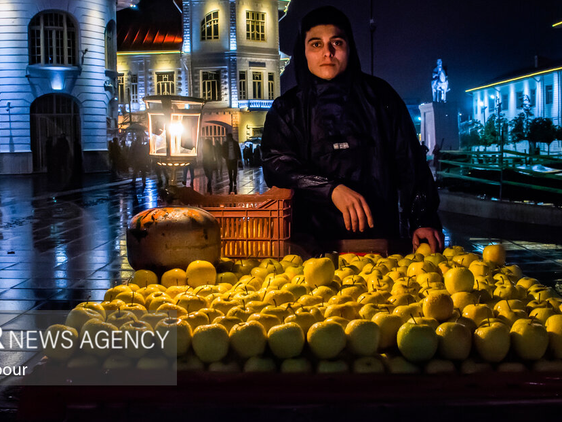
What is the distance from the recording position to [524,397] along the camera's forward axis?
91.3 inches

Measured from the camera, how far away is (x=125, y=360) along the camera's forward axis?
2.49 metres

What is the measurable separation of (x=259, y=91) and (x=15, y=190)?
2934cm

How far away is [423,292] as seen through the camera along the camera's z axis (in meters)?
3.13

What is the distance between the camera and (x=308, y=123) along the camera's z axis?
4.50 meters

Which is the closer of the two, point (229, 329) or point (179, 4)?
point (229, 329)

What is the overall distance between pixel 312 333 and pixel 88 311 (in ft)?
3.14

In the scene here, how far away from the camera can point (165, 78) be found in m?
55.0

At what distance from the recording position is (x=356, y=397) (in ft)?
7.69

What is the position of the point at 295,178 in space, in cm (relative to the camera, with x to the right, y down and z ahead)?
(9, -20, 437)

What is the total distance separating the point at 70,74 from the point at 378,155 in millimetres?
32430

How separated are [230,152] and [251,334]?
21286mm

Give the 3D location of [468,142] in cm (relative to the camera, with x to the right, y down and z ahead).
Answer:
(1886, -693, 7069)

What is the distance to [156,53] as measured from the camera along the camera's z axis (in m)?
54.7

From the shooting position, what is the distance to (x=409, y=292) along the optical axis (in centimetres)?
312

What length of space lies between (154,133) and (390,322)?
4.43 meters

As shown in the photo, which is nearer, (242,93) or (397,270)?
(397,270)

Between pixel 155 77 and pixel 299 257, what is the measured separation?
2087 inches

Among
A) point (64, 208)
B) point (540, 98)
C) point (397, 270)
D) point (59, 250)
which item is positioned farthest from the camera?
point (540, 98)

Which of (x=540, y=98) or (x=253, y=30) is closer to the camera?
(x=253, y=30)

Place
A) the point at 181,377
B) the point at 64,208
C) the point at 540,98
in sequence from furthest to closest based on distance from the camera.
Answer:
the point at 540,98 → the point at 64,208 → the point at 181,377

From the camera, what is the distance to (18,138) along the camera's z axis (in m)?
33.6

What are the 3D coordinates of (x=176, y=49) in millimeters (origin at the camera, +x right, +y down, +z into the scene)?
(-8014, -12371, 54364)
